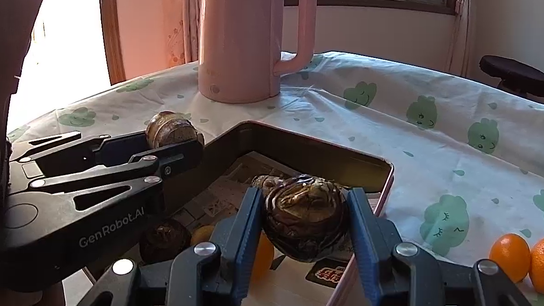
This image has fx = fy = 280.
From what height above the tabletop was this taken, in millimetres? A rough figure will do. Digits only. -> 169
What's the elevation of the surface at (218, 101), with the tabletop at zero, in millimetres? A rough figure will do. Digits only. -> 0
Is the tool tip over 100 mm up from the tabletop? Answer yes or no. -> No.
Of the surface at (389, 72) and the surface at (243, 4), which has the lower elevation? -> surface at (389, 72)
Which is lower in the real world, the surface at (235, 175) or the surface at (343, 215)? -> surface at (235, 175)
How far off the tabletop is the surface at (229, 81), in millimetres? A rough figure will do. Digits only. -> 28
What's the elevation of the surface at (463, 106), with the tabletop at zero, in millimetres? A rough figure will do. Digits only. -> 35
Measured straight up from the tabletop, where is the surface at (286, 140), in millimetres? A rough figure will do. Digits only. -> 31
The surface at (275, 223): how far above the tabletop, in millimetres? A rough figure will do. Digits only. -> 83
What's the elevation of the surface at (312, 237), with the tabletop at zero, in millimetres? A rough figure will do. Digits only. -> 82
